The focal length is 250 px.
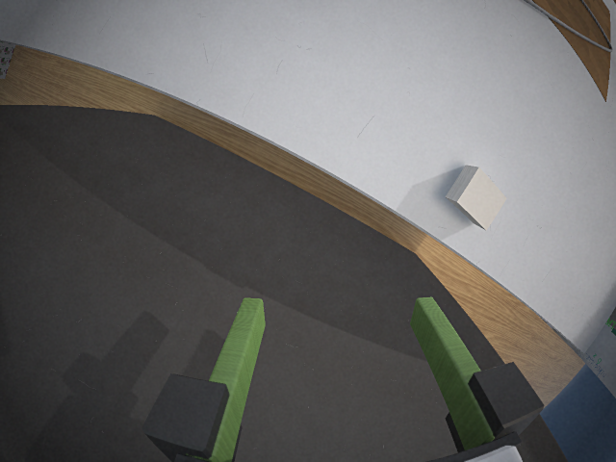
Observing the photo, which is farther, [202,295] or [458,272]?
[458,272]

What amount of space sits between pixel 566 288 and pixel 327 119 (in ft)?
1.16

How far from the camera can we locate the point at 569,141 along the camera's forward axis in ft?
0.48

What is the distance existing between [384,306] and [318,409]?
0.29 metres

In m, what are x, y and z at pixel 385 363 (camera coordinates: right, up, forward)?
(0.097, -0.166, 0.279)

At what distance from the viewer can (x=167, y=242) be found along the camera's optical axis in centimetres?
27.5

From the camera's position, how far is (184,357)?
16.0cm

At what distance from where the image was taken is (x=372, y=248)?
787 mm

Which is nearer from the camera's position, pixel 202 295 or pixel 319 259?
pixel 202 295

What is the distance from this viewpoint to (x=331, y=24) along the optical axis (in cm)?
13.6

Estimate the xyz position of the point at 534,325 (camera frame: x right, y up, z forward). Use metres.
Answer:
(1.820, -0.761, 1.364)

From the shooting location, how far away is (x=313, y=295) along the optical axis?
1.140 ft

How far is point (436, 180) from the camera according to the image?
0.553ft

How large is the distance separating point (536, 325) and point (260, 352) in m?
2.32

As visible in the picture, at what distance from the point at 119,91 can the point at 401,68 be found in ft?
4.81

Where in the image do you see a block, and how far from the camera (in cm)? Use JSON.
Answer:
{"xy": [476, 196], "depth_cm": 15.3}

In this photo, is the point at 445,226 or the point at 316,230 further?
the point at 316,230

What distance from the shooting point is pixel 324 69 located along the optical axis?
0.15 metres
